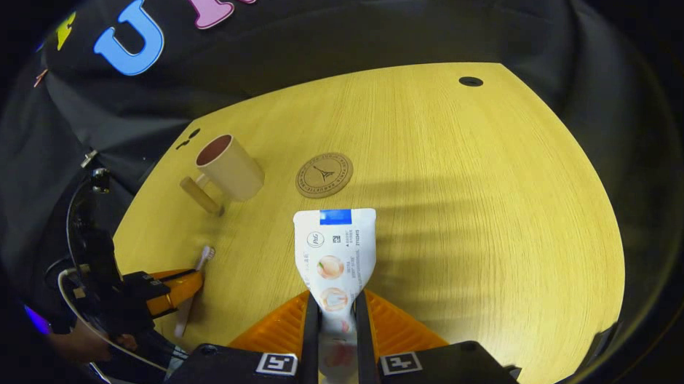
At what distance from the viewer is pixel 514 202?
0.752 feet

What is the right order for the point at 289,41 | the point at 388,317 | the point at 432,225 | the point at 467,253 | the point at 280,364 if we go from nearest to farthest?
the point at 280,364
the point at 388,317
the point at 467,253
the point at 432,225
the point at 289,41

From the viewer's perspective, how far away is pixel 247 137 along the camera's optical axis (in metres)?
0.522

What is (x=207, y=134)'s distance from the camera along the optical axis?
0.620m

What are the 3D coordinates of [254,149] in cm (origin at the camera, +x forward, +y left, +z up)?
(47.5, 19.0, 10.5)

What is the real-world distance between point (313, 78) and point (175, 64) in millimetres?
466

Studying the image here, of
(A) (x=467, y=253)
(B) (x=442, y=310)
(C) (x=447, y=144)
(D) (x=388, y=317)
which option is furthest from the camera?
(C) (x=447, y=144)

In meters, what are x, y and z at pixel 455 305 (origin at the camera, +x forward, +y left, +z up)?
(0.187, -0.114, -0.128)

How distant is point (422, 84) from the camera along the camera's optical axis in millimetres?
449

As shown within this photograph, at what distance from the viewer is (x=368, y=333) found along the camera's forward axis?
8.9cm

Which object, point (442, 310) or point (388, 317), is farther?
point (442, 310)

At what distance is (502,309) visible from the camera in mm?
163

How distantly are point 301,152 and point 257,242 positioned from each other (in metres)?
0.198

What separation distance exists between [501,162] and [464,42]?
1.358 feet

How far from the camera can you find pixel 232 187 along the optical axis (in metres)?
0.351

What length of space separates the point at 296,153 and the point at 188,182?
0.200m

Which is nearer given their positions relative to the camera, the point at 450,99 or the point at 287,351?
the point at 287,351

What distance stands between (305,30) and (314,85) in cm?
19.6

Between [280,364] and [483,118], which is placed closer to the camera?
[280,364]

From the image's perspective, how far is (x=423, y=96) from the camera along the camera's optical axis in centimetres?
41.7

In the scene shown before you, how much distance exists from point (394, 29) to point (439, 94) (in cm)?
22.6

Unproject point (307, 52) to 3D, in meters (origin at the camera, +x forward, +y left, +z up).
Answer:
(0.502, 0.086, 0.413)

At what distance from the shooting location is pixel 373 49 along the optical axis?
48.6cm
